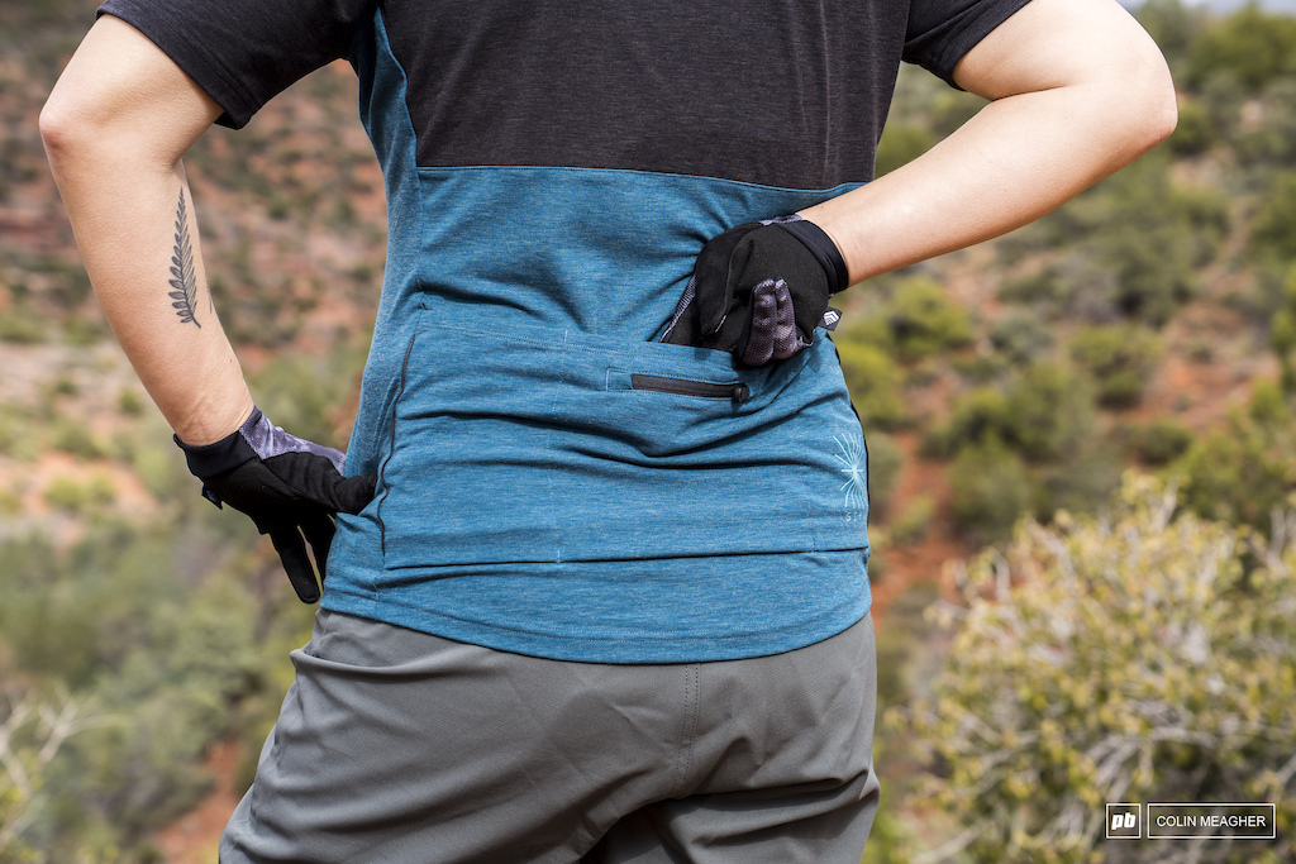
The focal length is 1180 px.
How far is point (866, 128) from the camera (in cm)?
90.5
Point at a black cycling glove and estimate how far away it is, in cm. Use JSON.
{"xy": [281, 491], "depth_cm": 90.1}
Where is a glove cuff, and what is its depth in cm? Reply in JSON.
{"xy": [220, 450], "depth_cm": 88.9}
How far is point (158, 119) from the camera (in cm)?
77.3
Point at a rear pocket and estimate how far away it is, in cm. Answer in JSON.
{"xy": [594, 453], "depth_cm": 78.1}
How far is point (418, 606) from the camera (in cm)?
77.3
